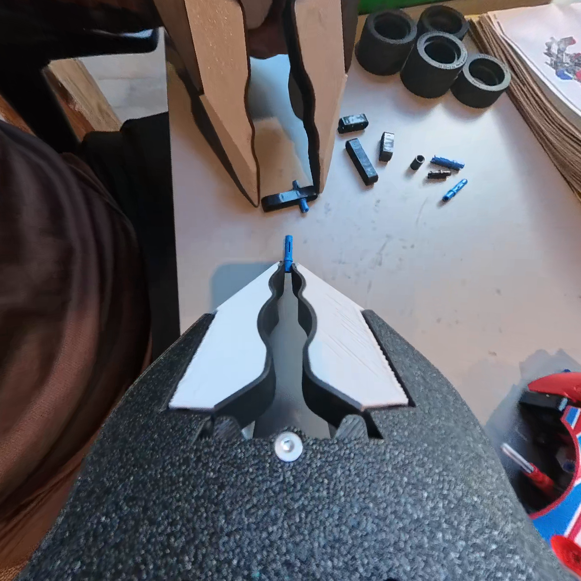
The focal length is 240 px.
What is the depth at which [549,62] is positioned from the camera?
206mm

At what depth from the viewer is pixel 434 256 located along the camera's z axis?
0.562 feet

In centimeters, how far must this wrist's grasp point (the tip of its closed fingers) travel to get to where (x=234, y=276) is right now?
3.7

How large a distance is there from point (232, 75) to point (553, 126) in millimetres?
248

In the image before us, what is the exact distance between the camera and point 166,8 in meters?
0.105

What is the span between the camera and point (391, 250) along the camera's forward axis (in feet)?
0.560

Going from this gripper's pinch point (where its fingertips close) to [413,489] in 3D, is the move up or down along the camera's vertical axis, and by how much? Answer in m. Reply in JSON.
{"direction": "down", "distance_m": 0.051}

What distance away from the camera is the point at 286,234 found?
0.168m

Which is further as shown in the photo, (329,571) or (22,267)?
(22,267)

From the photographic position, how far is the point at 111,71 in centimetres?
104.0

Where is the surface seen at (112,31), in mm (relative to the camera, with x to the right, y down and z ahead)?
(-162, -236, 222)

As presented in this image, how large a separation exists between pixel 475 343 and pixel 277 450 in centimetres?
16.1

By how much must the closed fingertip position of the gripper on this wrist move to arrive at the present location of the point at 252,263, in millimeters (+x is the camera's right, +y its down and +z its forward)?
(-25, -4, 9)

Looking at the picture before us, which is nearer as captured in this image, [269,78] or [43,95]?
[269,78]

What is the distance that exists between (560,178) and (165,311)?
1.164ft

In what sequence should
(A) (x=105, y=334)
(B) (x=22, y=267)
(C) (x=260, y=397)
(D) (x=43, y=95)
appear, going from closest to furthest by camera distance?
(C) (x=260, y=397) < (B) (x=22, y=267) < (A) (x=105, y=334) < (D) (x=43, y=95)

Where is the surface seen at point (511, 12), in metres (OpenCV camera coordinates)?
(0.198, -0.249, 0.218)

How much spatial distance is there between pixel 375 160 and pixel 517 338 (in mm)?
159

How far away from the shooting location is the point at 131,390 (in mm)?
67

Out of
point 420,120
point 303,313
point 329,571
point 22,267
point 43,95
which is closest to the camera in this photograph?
point 329,571

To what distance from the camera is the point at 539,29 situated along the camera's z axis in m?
0.219

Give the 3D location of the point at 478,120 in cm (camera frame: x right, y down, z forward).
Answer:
(16.0, -14.4, 20.6)

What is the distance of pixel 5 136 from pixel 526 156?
38.5 centimetres

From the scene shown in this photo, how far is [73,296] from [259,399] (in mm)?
159

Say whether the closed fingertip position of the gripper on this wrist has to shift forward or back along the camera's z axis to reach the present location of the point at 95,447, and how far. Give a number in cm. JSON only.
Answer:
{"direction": "back", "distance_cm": 9.8}

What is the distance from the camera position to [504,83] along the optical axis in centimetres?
19.9
